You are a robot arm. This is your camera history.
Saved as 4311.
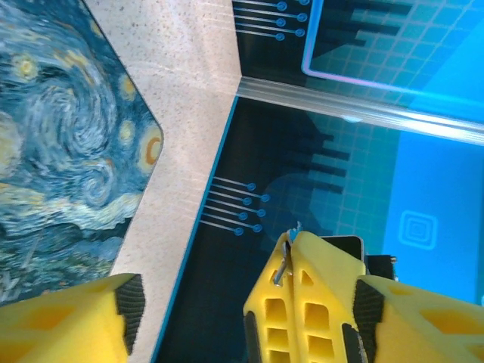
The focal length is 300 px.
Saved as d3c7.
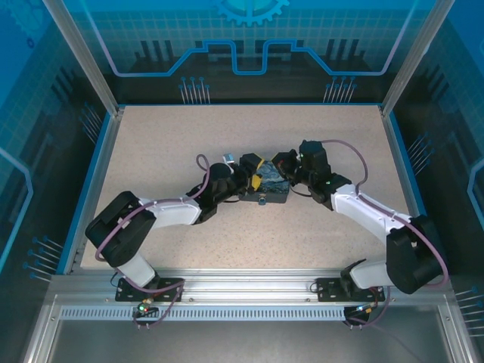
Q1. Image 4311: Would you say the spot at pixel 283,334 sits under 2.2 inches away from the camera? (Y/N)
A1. N.

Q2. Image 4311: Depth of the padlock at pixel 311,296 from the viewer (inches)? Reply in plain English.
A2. The camera is 4.5 inches from the padlock at pixel 311,296.

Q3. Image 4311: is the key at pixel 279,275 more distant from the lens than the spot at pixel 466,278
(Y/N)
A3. N.

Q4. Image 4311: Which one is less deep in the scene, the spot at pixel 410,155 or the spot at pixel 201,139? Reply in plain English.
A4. The spot at pixel 201,139 is the nearer one.

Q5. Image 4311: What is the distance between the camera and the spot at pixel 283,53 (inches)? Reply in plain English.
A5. Approximately 25.3 inches.

